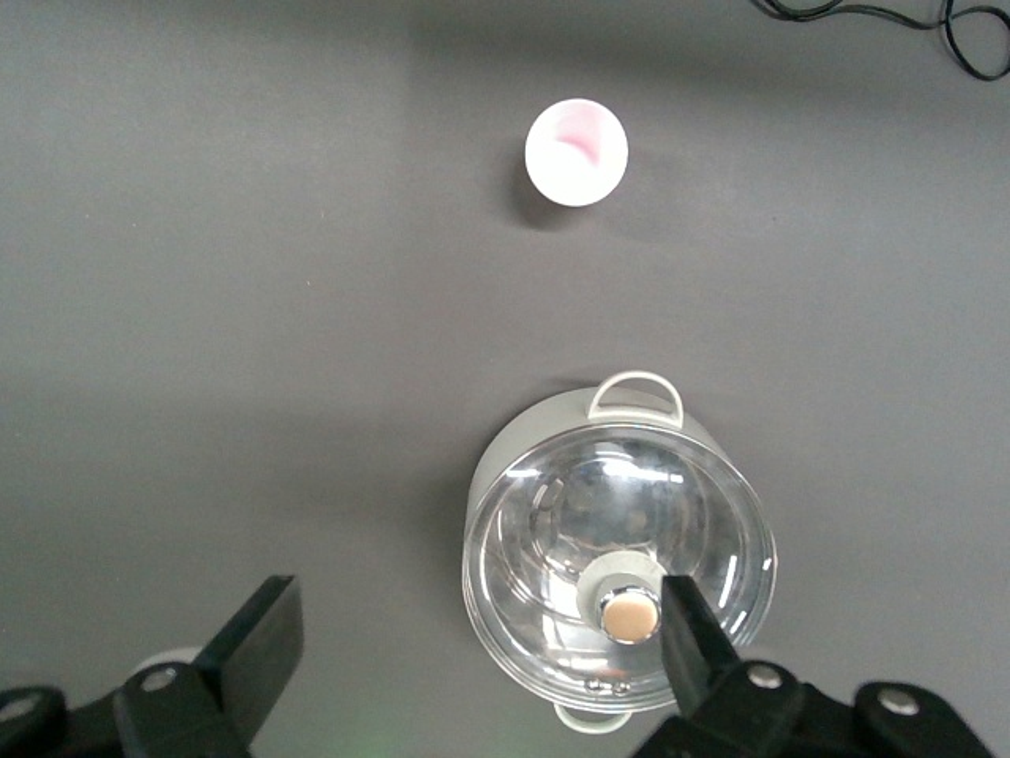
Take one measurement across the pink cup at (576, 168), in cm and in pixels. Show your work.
Actual size: about 7.8 cm
Opposite edges: (576, 100), (576, 207)
Size in the image = 207 - 100 = 107 px
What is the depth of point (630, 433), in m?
0.454
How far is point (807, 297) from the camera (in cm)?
55.6
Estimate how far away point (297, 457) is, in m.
0.586
